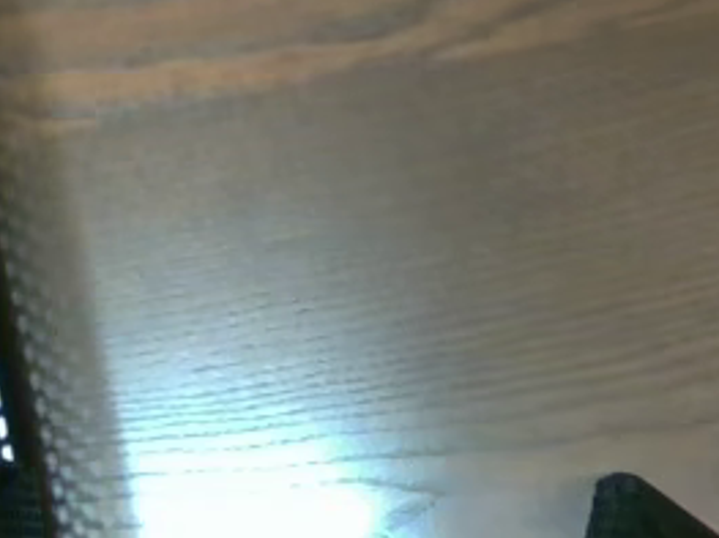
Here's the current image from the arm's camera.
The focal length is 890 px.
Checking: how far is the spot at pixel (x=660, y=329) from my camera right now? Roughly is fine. Close to 372 mm.
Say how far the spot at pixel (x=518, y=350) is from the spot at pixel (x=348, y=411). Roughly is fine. They're about 75 mm apart.
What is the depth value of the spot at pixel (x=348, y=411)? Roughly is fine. I'd estimate 379 mm.
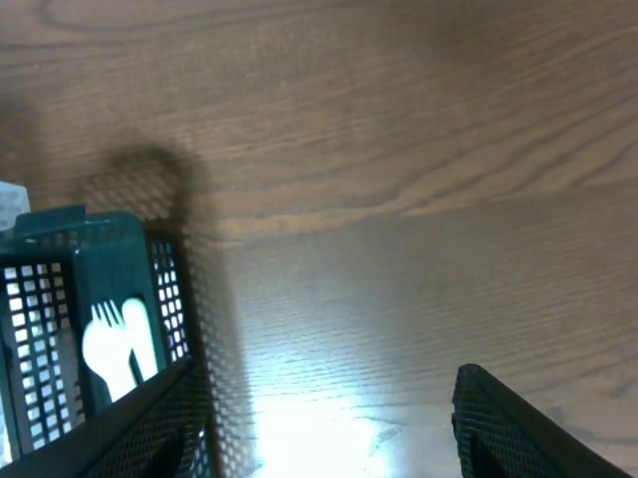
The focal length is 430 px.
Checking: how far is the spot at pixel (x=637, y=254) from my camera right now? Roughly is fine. Close to 348 mm.
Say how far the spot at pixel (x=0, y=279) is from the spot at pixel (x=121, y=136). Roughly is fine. They're about 156 mm apart.
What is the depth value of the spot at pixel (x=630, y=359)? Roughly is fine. I'd estimate 350 mm.
